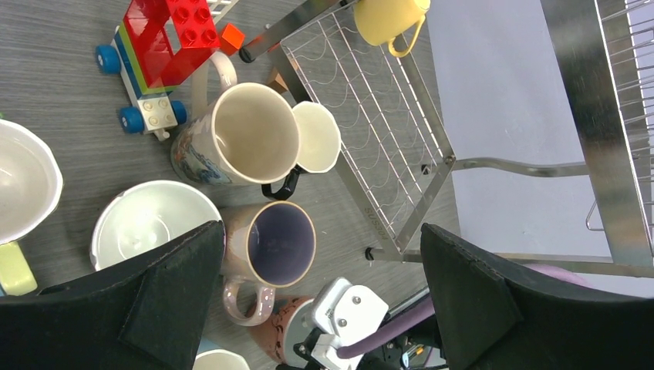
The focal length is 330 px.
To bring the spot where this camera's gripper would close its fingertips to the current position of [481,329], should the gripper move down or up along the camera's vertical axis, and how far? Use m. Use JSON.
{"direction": "down", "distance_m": 0.021}

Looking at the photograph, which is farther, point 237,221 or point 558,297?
point 237,221

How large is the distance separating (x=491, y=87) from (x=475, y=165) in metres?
0.237

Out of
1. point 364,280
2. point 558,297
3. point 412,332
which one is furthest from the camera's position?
point 412,332

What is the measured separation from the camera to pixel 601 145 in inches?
11.16

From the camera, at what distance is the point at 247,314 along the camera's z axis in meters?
0.422

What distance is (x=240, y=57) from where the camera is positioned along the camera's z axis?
1.498 feet

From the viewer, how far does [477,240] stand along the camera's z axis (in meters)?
0.838

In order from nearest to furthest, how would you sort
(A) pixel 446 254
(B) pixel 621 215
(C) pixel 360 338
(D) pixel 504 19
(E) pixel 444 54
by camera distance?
1. (A) pixel 446 254
2. (C) pixel 360 338
3. (B) pixel 621 215
4. (D) pixel 504 19
5. (E) pixel 444 54

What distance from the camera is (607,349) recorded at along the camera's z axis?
0.178ft

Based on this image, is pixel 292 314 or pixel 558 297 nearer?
pixel 558 297

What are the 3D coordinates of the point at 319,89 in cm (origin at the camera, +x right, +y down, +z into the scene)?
(-1.2, -16.2, 55.4)

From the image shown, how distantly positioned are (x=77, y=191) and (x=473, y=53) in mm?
822

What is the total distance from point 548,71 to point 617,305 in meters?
0.810

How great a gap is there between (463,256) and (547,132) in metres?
0.753

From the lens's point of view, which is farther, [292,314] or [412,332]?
[412,332]

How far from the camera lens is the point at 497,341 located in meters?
0.082

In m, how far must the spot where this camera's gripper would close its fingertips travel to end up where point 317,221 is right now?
0.376

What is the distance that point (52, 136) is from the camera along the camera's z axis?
0.311 meters

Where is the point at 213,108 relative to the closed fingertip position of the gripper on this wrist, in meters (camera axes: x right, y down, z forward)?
(-0.093, -0.084, 0.129)

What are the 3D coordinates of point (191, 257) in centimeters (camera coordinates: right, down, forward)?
(-4.6, 2.4, 11.3)

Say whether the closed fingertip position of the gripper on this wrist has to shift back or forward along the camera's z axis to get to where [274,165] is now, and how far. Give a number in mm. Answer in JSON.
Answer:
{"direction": "forward", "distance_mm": 189}

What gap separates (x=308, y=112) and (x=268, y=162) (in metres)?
0.084

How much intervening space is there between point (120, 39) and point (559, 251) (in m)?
0.857

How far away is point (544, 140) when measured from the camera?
71.1cm

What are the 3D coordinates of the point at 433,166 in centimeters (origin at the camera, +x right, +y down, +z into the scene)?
(24.7, -4.7, 76.7)

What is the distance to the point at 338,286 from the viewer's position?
0.778 ft
